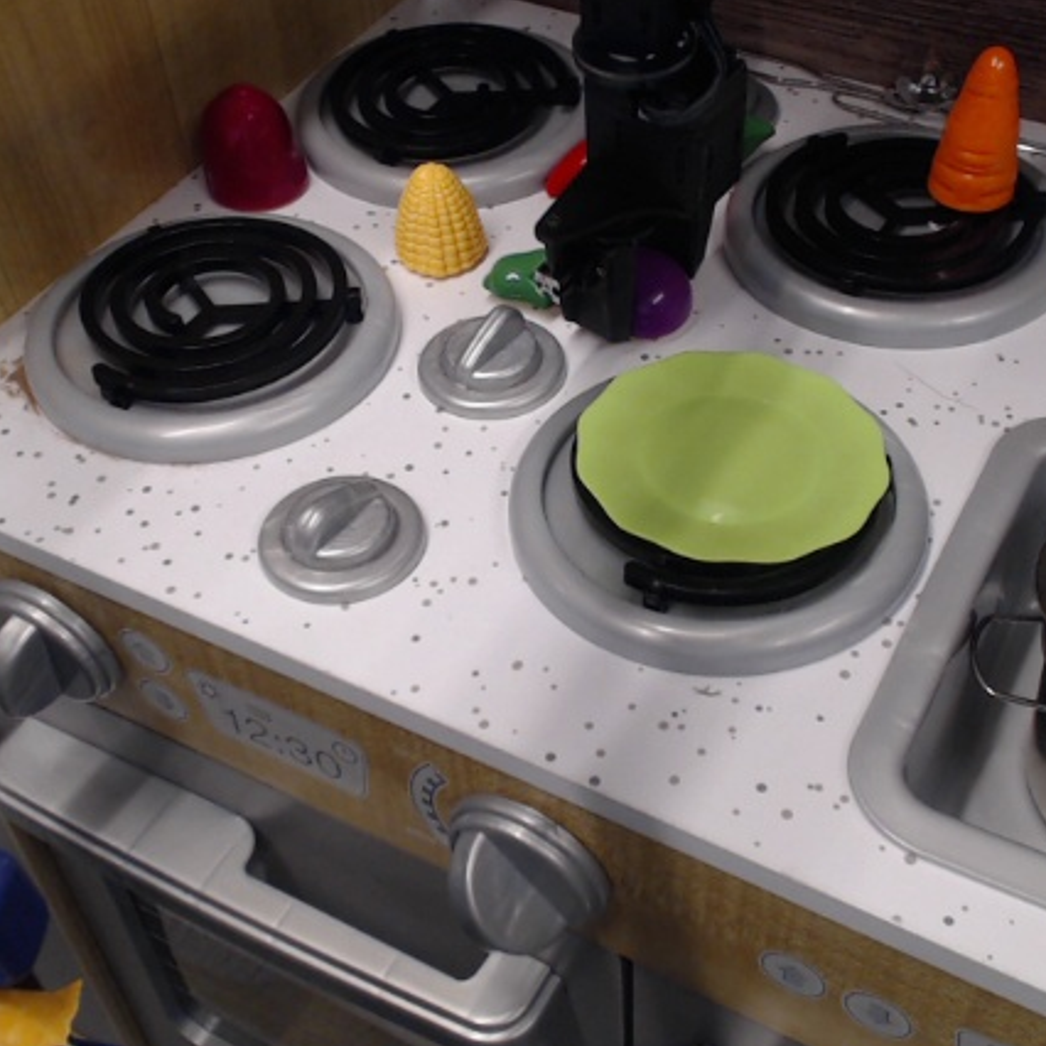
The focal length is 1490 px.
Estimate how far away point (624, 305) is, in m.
0.52
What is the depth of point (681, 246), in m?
0.56
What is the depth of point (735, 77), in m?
0.47
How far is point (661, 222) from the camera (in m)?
0.56
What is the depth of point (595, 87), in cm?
48.1
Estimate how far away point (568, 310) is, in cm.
54.0
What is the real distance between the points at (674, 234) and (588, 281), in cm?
5.8
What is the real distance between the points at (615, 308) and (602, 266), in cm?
2.0
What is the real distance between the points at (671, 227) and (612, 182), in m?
0.06
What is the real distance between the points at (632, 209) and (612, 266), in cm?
2.1
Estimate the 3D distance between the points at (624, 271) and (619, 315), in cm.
1.9
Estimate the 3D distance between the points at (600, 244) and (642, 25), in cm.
7.5
